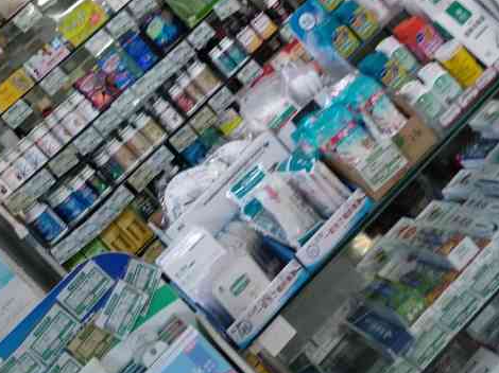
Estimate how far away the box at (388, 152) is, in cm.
137.1
